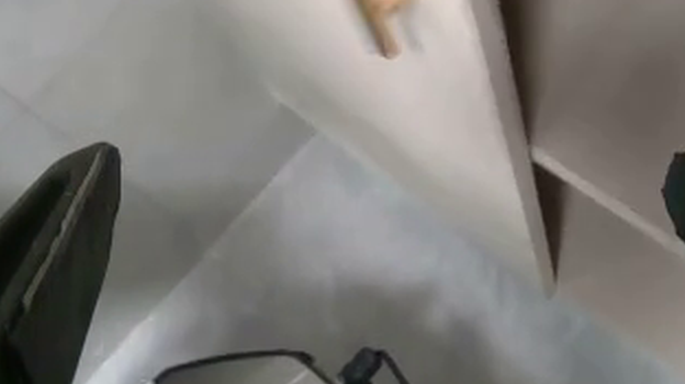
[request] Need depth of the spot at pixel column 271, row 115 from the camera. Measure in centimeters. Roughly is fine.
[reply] 98 centimeters
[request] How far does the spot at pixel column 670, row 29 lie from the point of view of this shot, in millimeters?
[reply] 498 millimeters
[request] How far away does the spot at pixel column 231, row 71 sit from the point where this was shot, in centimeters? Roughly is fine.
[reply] 89 centimeters
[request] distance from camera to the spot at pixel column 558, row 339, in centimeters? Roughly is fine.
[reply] 85 centimeters
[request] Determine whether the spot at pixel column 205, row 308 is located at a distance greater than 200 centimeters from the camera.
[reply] no
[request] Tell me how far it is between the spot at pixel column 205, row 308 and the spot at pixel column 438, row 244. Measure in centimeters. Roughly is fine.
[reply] 34 centimeters
